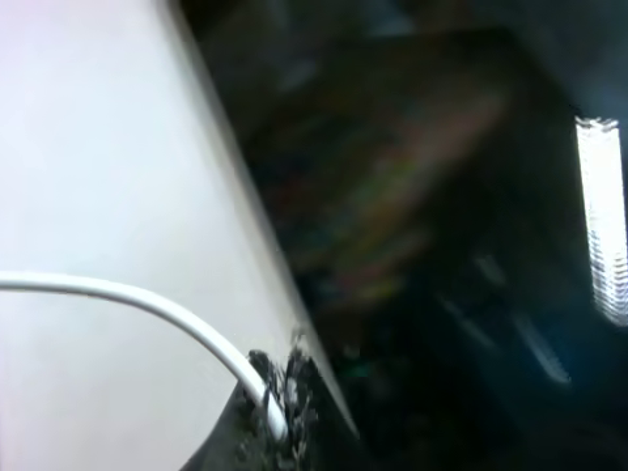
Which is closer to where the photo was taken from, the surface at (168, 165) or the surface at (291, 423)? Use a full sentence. From the camera's viewpoint, the closer of the surface at (168, 165) and the surface at (291, 423) is the surface at (291, 423).
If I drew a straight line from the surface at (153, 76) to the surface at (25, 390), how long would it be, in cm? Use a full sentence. The 3D distance between the surface at (153, 76) and the surface at (25, 390) comes to 44.5 centimeters.
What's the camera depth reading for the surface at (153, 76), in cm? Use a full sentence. The distance from the camera to the surface at (153, 76) is 59.4 centimeters.
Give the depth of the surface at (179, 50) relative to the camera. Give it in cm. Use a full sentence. The camera is separated from the surface at (179, 50) by 61.2 centimeters.
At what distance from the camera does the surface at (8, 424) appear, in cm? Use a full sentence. The camera is separated from the surface at (8, 424) by 44.7 centimeters.
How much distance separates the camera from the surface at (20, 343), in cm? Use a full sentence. Relative to the camera, the surface at (20, 343) sits at a depth of 47.7 centimeters.
